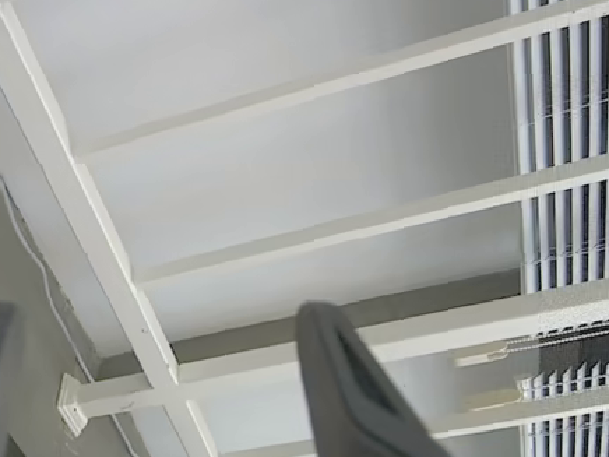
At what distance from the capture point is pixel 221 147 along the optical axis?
1030 millimetres

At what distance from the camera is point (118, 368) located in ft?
3.69

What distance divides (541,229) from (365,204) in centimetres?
26.4

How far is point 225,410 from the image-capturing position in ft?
4.05

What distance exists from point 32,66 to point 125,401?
1.679 ft

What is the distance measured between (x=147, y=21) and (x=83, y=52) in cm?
9.9

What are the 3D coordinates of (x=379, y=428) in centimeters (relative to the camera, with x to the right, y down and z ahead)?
(0.8, 2.1, 7.5)

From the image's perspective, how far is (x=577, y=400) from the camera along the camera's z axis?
1052mm

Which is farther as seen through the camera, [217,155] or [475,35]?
[217,155]

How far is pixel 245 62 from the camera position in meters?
0.96

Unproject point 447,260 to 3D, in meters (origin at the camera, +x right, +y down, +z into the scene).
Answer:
(0.219, 0.053, 1.172)

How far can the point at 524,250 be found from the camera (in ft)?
3.16

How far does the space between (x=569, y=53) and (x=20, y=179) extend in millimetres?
716

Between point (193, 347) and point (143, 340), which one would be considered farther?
point (193, 347)

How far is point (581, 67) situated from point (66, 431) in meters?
0.79

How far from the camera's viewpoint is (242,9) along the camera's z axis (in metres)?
0.93

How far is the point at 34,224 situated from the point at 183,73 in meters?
0.33

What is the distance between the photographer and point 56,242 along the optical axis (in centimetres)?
104.4

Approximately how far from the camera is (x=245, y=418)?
1.24m

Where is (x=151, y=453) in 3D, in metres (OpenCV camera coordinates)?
(-0.296, 0.446, 1.300)

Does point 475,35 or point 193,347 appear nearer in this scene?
point 475,35
